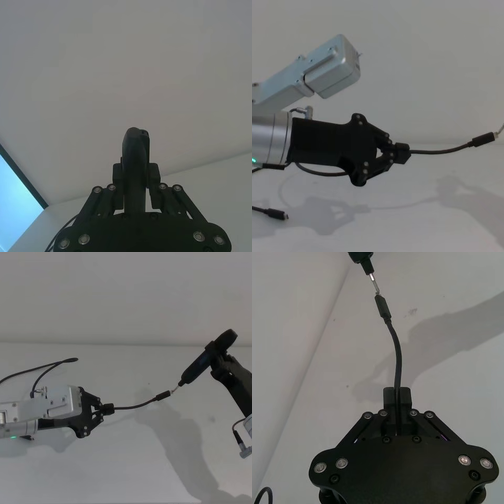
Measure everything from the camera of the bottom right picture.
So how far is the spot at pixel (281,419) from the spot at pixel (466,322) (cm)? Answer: 43
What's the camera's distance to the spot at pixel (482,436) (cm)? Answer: 22
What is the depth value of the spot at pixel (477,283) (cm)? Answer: 37
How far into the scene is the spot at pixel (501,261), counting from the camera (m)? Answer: 0.36
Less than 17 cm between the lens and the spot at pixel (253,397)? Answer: no
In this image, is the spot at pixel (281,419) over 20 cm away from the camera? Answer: yes
